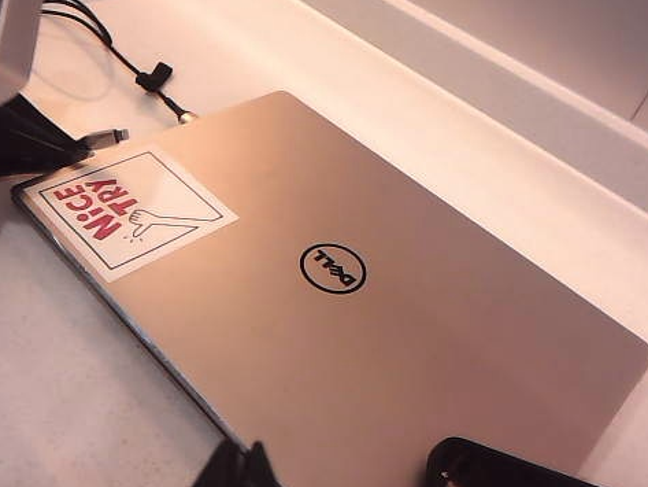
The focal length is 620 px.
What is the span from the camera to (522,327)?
36.6 centimetres

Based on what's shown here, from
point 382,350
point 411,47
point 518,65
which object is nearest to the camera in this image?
point 382,350

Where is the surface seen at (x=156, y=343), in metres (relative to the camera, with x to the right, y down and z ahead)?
(-0.082, 0.049, 0.306)

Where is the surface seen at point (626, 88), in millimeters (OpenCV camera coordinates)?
(238, -122, 498)

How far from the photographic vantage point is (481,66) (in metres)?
0.558

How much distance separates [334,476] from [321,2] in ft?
1.697

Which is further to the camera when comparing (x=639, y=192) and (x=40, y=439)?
(x=639, y=192)

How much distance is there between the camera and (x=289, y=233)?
1.246 feet

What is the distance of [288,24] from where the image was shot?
0.629 meters

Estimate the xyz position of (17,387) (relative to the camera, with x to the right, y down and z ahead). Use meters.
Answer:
(-0.147, 0.069, 0.298)

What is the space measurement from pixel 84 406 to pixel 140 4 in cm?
43.4

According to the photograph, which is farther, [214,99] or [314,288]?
[214,99]

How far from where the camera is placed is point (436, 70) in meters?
0.591

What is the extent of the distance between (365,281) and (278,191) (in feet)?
0.290

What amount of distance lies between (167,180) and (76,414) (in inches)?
6.17

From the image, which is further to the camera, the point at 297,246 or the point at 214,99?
the point at 214,99

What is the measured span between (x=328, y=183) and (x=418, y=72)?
0.238 meters

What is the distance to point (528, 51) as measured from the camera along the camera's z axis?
0.538m

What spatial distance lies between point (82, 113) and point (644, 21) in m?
0.423

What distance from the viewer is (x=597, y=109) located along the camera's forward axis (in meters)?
0.517

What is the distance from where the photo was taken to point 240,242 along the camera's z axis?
1.202ft

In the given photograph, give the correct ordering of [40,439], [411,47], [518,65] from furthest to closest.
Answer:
[411,47] > [518,65] > [40,439]

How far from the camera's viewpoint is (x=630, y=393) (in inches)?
13.70
